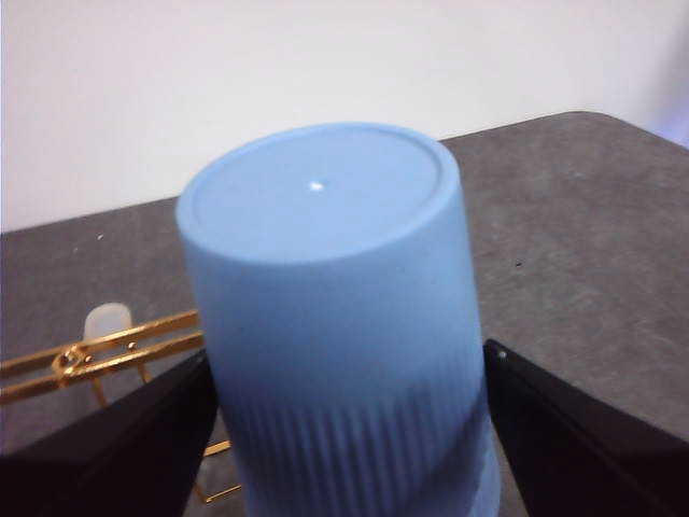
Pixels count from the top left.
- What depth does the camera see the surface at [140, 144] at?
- 560mm
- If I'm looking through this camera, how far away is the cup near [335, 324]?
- 84mm
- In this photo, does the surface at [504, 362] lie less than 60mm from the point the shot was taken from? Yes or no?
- no
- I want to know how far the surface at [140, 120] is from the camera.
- 545mm
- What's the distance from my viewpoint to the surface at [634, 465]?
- 74mm
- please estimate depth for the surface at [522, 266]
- 505mm
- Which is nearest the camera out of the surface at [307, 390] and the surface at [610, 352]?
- the surface at [307, 390]
